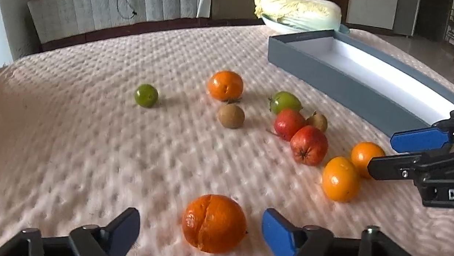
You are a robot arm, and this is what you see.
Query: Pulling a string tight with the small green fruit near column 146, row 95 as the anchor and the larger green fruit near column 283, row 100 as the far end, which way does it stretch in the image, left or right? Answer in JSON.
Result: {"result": "right"}
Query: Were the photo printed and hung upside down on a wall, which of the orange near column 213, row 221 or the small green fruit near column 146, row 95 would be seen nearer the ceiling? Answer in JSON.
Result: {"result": "the orange"}
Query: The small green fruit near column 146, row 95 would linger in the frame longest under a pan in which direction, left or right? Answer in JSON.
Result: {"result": "left"}
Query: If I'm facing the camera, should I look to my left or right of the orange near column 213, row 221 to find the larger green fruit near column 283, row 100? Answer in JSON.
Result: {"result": "left"}
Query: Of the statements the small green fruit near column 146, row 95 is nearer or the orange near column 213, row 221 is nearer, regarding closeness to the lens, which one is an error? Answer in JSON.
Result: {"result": "the small green fruit is nearer"}
